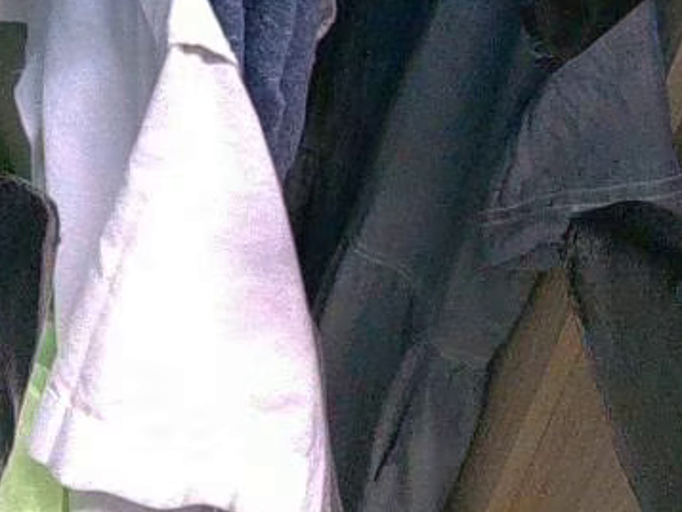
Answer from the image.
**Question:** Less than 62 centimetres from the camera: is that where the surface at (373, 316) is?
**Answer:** yes

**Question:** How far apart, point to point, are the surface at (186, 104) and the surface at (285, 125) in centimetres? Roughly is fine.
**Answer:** 5 centimetres

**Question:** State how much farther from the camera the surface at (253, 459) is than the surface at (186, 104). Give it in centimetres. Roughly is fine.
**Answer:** 5 centimetres

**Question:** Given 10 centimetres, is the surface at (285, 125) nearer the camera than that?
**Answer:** no

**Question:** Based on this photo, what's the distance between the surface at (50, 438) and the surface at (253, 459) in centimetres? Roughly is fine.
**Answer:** 7 centimetres

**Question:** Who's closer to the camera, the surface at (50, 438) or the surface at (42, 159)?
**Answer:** the surface at (50, 438)

